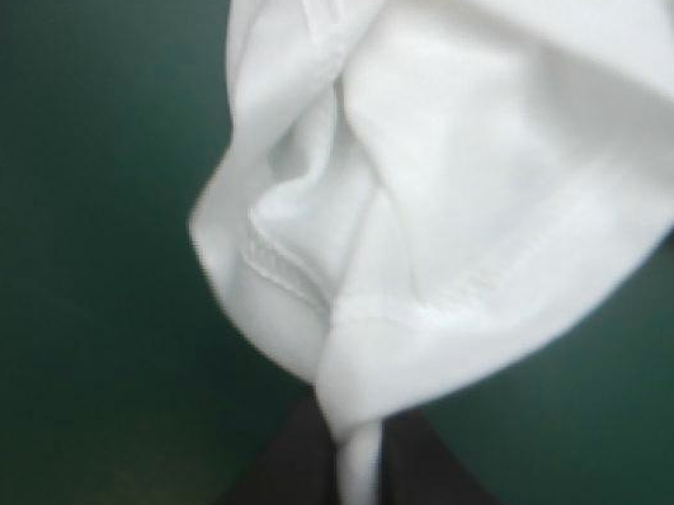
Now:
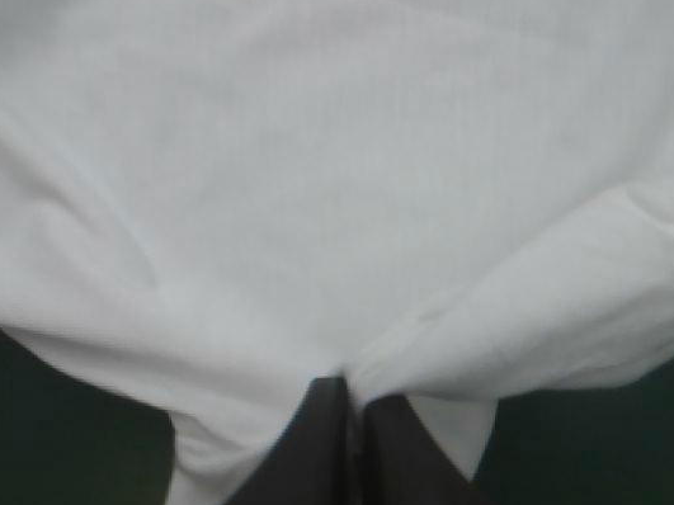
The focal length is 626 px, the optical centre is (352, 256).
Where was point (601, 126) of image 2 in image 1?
out of view
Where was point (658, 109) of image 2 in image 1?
out of view
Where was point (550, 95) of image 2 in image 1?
out of view
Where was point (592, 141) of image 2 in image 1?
out of view
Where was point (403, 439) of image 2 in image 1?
on the gripper
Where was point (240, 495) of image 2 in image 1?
on the gripper
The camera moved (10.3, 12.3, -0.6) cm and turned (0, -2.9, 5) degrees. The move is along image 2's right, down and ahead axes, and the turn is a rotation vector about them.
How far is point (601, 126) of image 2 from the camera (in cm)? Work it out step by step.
In image 1: out of view, so can't triangulate
Estimated depth ≈ 16.3 cm
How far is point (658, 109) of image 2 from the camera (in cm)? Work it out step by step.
In image 1: out of view, so can't triangulate
Estimated depth ≈ 16.2 cm
